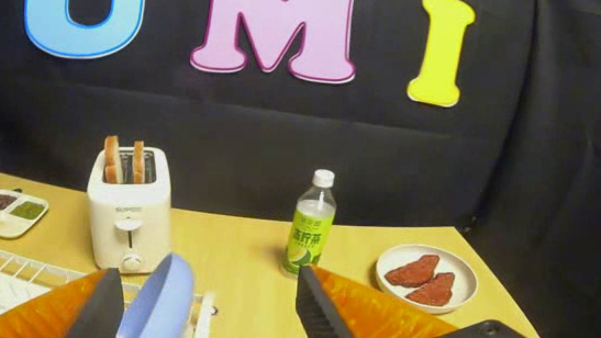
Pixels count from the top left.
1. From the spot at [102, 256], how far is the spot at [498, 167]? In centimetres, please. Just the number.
104.3
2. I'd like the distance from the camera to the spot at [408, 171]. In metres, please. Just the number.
0.876
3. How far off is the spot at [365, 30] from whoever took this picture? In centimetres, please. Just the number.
70.3
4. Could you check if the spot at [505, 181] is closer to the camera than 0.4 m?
No.
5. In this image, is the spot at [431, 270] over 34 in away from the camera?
No.
